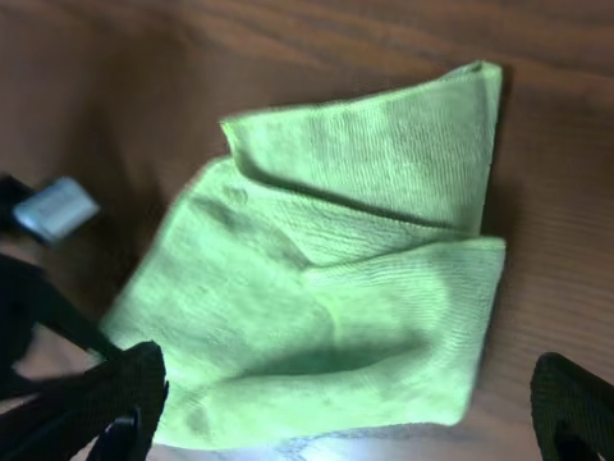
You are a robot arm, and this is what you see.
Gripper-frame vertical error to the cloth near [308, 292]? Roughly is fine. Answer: 6 cm down
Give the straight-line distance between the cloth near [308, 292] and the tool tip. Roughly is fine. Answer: 15 cm
